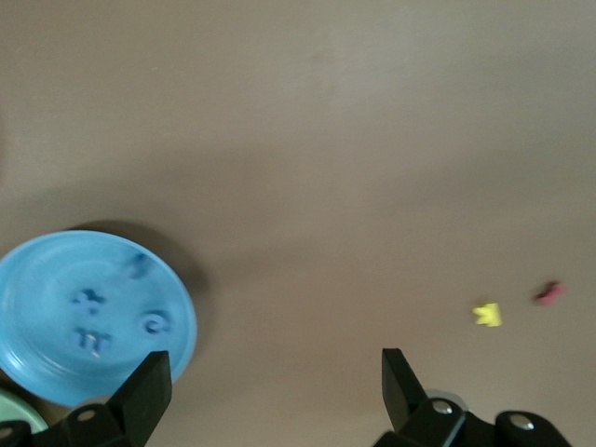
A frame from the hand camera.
nearest to cam (point (321, 35)|the yellow letter at (486, 314))	Point (321, 35).
distance from camera to point (534, 383)	48 centimeters.
point (104, 231) range from camera	36 centimeters.
range to point (334, 172)	36 centimeters.
